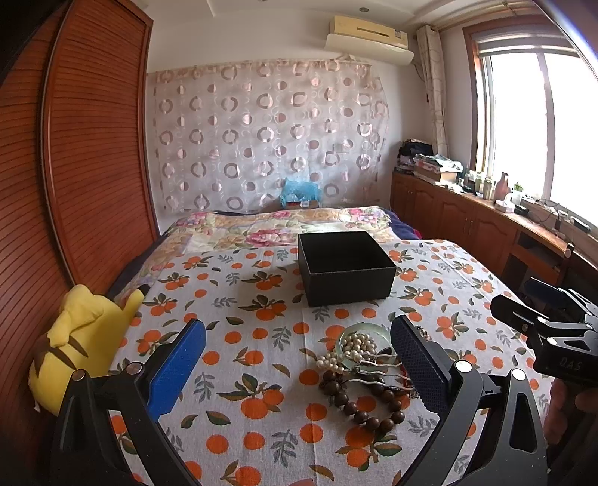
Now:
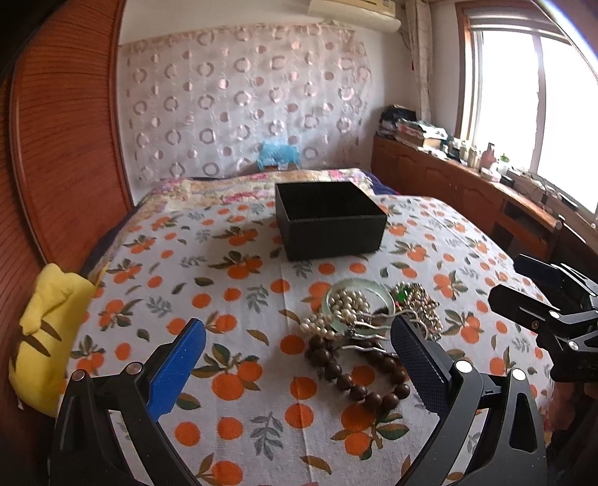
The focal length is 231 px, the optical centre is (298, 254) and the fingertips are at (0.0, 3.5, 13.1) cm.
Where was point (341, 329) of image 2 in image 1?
[350, 366]
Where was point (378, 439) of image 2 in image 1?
[375, 455]
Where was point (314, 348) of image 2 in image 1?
[327, 380]
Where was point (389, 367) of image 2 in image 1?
[388, 398]
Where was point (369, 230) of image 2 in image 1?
[380, 280]
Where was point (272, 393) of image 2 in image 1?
[290, 415]
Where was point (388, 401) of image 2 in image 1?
[385, 424]
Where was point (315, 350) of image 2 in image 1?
[327, 382]
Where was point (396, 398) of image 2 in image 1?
[392, 423]
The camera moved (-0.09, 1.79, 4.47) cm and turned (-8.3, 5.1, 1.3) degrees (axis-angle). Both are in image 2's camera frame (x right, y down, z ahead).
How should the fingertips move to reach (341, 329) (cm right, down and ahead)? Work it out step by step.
Match in image 1: (350, 366)
Lens distortion: too large to triangulate
Depth ≈ 18.5 cm
Right of the camera ≈ 3.7 cm
Down from the camera ≈ 6.3 cm
Offset = (right, down, depth) - fingertips = (3.7, 6.3, 18.5) - (0.0, 3.5, 13.1) = (3.7, 2.8, 5.4) cm
If I closed now, would that point be between the fingertips? no
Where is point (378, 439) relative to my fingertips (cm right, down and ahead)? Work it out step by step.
Match in image 1: (375, 455)
Lens distortion: too large to triangulate
Depth ≈ 12.0 cm
Right of the camera ≈ 5.9 cm
Down from the camera ≈ 13.6 cm
Offset = (right, down, depth) - fingertips = (5.9, 13.6, 12.0) - (0.0, 3.5, 13.1) = (5.9, 10.1, -1.1) cm
If I closed now, would that point be between the fingertips? no
